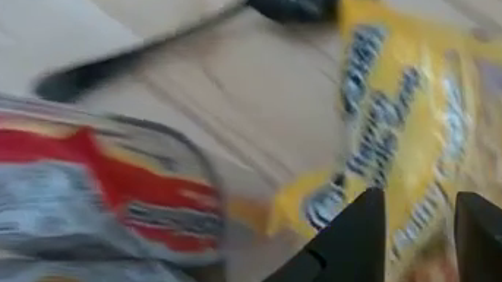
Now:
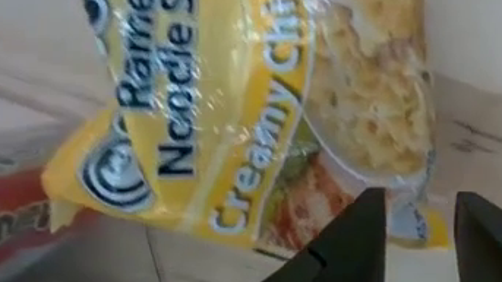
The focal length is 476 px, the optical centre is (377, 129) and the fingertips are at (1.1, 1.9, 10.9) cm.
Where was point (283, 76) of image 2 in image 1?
[441, 183]
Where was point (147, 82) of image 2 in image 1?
[365, 160]
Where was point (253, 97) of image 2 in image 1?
[420, 190]
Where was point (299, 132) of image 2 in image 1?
[440, 223]
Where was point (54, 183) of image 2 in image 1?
[285, 204]
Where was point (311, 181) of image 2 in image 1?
[436, 259]
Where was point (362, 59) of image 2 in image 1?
[496, 188]
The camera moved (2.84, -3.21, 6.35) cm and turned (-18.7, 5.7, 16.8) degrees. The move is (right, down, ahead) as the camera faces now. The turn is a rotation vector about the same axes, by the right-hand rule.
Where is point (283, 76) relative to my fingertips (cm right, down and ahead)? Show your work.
In image 1: (441, 183)
Lens distortion: small
With the camera's turn undone = (441, 183) rotated by (18.7, -5.7, -16.8) degrees = (384, 14)
Shift in x = 384 − 283 = 101 px
Pixels from centre = 384 − 377 = 7 px
Depth = (focal length × move right − pixels from centre × move ahead) / shift = (476 × 2.84 − 7 × 6.35) / 101 = (1351.84 − 44.45) / 101 = 1307.39 / 101 = 12.9 cm
Right of the camera = (x − centre x) × depth / focal length = (283 − 377) × 12.9 / 476 = -2.5 cm
Down from the camera = (y − centre y) × depth / focal length = (76 − 129) × 12.9 / 476 = -1.4 cm
Offset = (right, down, depth) − fingertips = (-2.5, -1.4, 12.9) − (1.1, 1.9, 10.9) = (-3.6, -3.3, 2.0) cm
Between the fingers? no
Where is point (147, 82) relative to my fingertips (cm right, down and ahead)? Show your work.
In image 1: (365, 160)
Lens distortion: small
With the camera's turn undone = (365, 160) rotated by (18.7, -5.7, -16.8) degrees = (303, 13)
Shift in x = 303 − 147 = 156 px
Pixels from centre = 303 − 377 = -74 px
Depth = (focal length × move right − pixels from centre × move ahead) / shift = (476 × 2.84 − (-74) × 6.35) / 156 = (1351.84 − (-469.9)) / 156 = 1821.74 / 156 = 11.7 cm
Right of the camera = (x − centre x) × depth / focal length = (147 − 377) × 11.7 / 476 = -5.7 cm
Down from the camera = (y − centre y) × depth / focal length = (82 − 129) × 11.7 / 476 = -1.2 cm
Offset = (right, down, depth) − fingertips = (-5.7, -1.2, 11.7) − (1.1, 1.9, 10.9) = (-6.8, -3.1, 0.8) cm
Between the fingers? no
